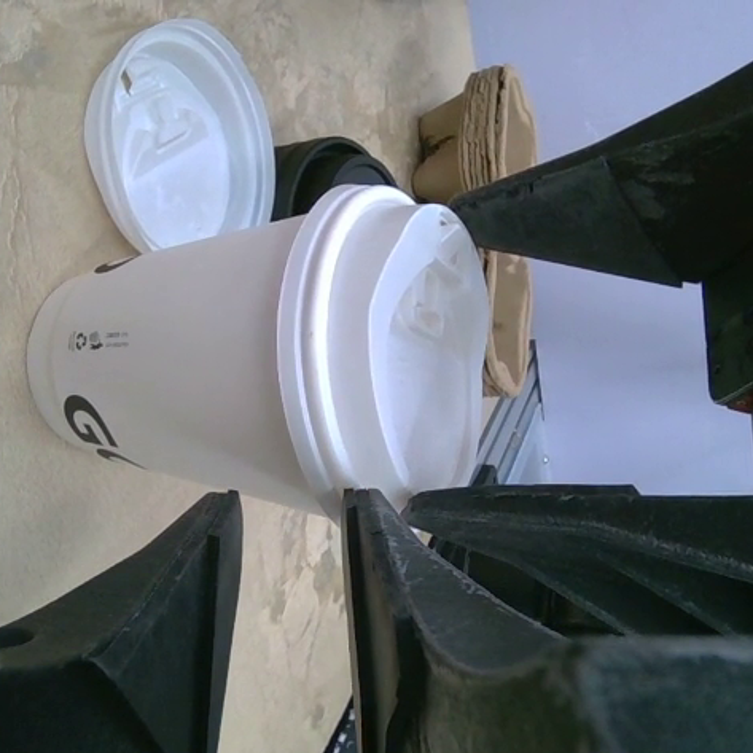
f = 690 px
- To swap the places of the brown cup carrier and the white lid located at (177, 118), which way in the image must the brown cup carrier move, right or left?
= left
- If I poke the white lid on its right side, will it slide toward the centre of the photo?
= no
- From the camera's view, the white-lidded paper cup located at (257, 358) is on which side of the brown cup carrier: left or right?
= left
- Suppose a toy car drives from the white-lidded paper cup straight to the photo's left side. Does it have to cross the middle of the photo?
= no
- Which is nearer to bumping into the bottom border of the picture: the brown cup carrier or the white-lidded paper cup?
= the white-lidded paper cup
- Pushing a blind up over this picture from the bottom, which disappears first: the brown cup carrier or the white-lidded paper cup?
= the white-lidded paper cup
